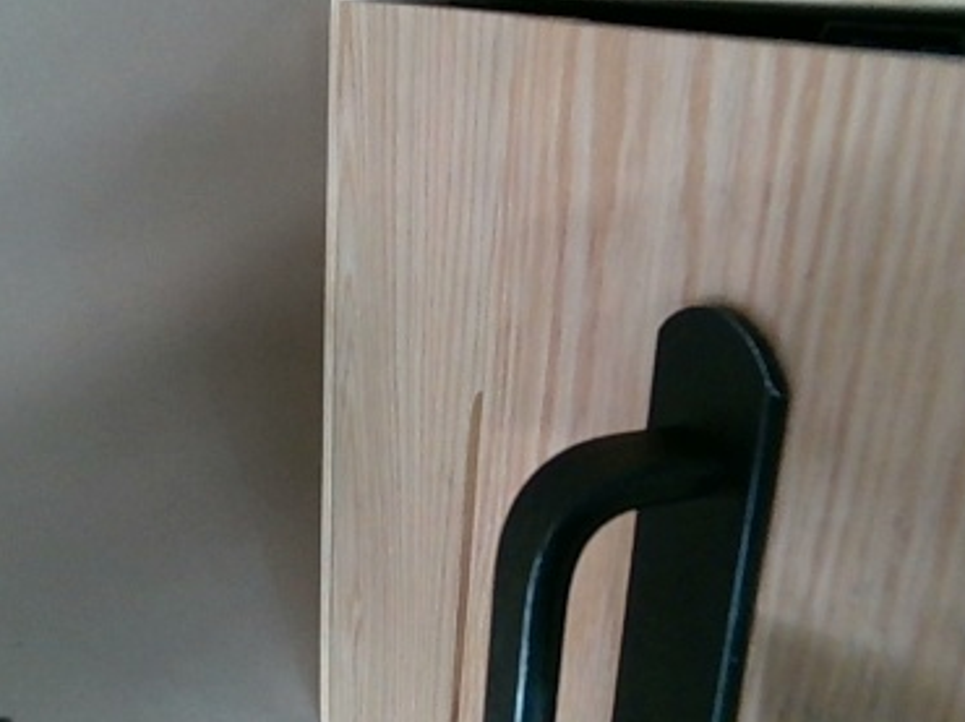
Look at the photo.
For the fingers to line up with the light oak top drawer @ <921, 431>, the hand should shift 0.07 m to the right.
